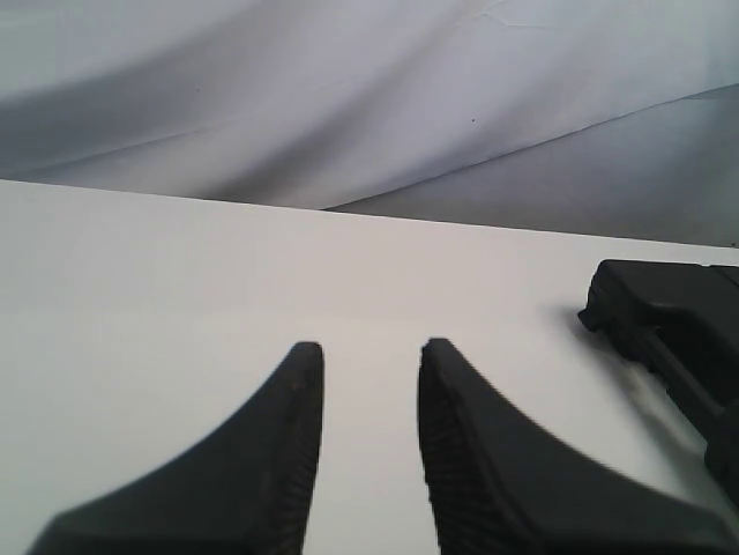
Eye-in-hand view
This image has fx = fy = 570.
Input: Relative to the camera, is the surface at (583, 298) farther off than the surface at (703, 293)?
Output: yes
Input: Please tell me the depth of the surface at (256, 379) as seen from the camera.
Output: ~427 millimetres
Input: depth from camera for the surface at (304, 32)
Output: ~886 millimetres
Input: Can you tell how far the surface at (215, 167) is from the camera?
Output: ~968 millimetres
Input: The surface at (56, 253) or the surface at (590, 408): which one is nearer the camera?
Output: the surface at (590, 408)
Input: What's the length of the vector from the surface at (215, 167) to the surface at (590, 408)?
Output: ~734 millimetres
